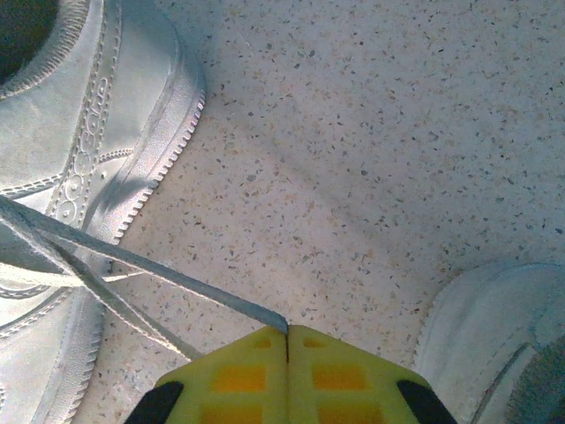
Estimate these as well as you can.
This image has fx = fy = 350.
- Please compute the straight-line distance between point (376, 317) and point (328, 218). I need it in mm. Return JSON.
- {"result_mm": 57}
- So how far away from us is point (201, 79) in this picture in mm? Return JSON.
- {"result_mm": 204}
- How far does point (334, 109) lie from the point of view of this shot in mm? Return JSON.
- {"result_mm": 199}
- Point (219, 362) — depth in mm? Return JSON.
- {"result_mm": 71}
